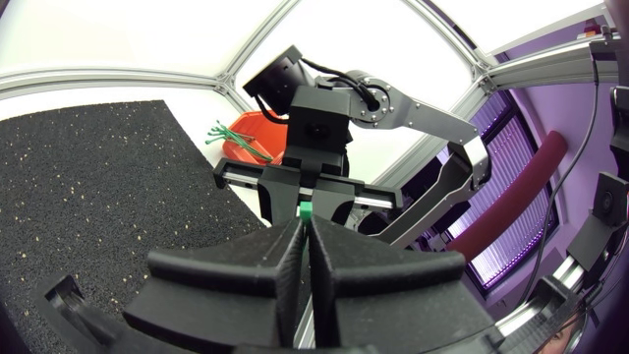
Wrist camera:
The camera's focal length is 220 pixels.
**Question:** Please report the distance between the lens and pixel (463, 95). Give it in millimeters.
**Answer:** 602

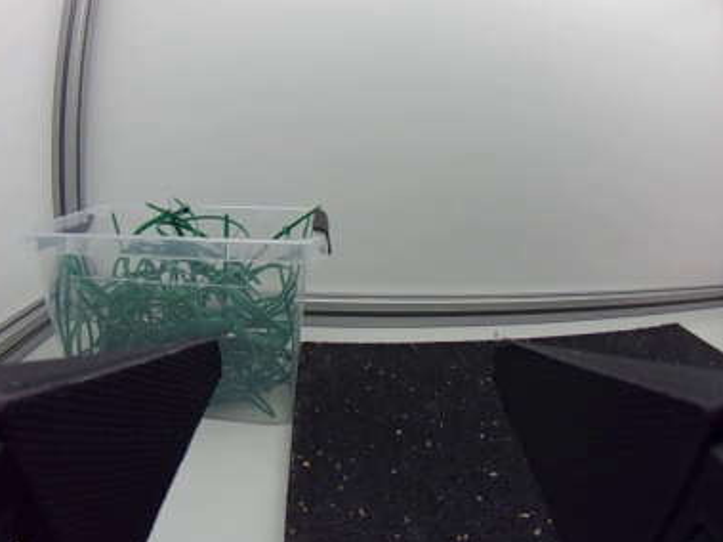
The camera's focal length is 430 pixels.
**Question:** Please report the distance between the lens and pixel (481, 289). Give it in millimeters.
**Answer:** 669

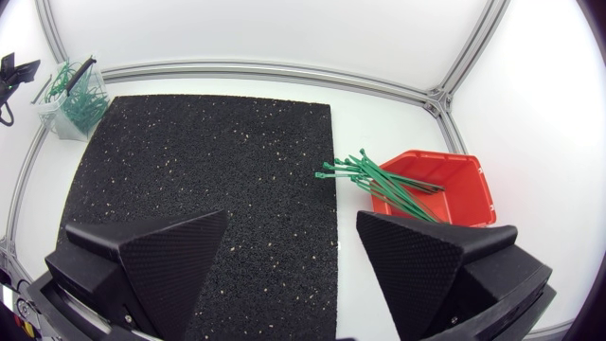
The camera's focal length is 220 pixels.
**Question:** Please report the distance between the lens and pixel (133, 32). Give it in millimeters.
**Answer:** 399

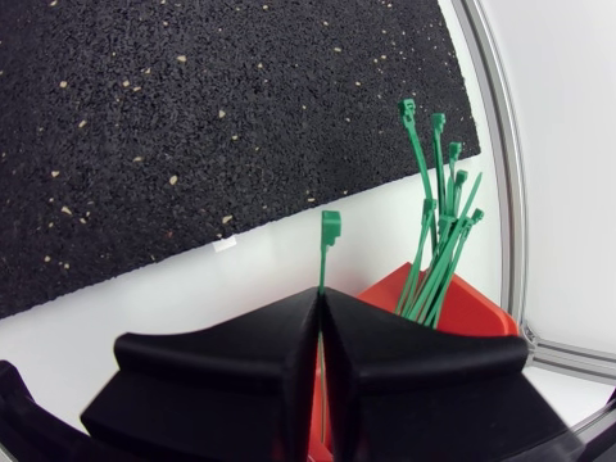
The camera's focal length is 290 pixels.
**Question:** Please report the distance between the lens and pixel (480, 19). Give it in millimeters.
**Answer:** 285

